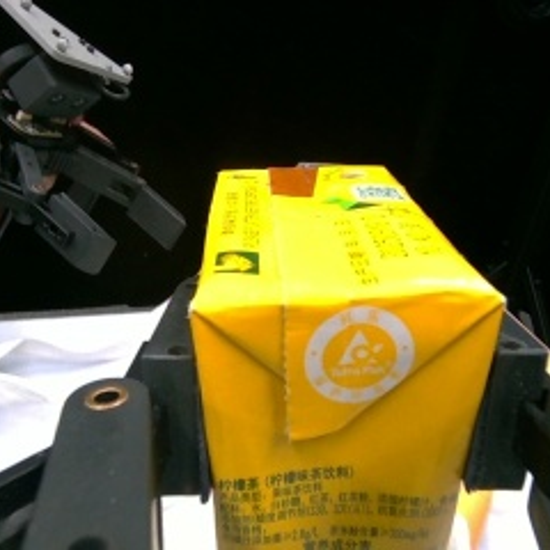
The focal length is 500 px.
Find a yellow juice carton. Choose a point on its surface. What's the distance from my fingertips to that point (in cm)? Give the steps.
Where the fingertips would meet: at (320, 304), depth ≈ 11.2 cm
Yellow juice carton: at (347, 312), depth ≈ 6.5 cm
Ahead = object depth - fingertip depth = 6.5 - 11.2 = -4.7 cm
Right of the fingertips ≈ 0.0 cm
Down from the fingertips ≈ -0.2 cm
Total distance = sqrt(ahead^2 + right^2 + down^2) = sqrt((-4.7)^2 + 0.0^2 + (-0.2)^2) = 4.7 cm
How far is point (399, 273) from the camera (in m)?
0.07
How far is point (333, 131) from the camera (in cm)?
120.4
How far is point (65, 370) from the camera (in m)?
0.39
